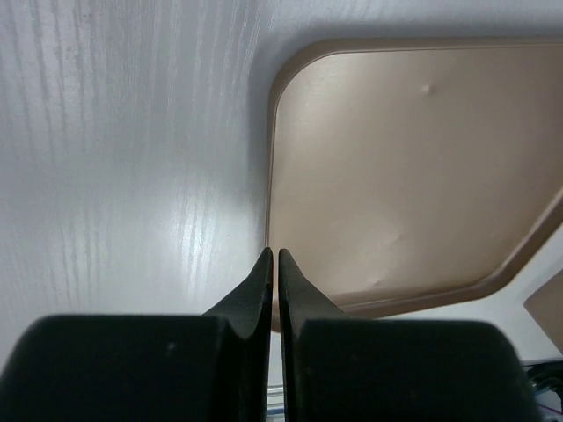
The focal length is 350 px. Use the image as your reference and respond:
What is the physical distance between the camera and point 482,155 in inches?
6.75

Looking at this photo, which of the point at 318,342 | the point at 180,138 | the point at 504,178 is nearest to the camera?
the point at 318,342

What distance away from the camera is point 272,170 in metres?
0.15

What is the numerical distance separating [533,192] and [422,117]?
10.6cm

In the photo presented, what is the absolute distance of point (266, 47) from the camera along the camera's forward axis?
0.384 ft

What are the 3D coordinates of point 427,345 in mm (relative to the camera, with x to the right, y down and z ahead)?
(14, 13, 33)

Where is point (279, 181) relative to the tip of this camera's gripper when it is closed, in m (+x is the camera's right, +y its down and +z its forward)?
(0.002, -0.033, 0.008)

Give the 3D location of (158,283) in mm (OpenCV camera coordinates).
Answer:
(-68, 39, 191)

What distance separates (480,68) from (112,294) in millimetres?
208

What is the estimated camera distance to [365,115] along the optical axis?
0.464ft

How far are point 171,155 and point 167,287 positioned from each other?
8.8 centimetres

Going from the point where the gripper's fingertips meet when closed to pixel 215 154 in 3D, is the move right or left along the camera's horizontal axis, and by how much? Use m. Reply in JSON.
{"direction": "left", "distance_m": 0.024}

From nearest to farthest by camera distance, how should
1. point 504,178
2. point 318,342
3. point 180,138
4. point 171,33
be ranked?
point 318,342
point 171,33
point 180,138
point 504,178

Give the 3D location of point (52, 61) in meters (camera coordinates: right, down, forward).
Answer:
(-0.072, -0.047, 0.107)

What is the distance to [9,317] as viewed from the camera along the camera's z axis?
7.22 inches

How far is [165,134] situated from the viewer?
0.431 feet

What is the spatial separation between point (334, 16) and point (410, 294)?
0.674 feet

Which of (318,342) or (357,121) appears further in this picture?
(357,121)

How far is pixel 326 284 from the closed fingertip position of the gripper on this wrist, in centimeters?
8.5

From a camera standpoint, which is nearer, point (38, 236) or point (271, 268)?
point (271, 268)

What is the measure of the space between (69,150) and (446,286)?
25.4cm

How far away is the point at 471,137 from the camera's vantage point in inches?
6.37

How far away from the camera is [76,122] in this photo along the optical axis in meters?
0.12

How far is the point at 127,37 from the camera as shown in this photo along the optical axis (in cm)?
10.6

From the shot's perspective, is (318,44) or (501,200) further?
(501,200)

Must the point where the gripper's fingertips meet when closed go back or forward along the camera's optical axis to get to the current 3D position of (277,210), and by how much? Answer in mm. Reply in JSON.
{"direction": "forward", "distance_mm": 20}
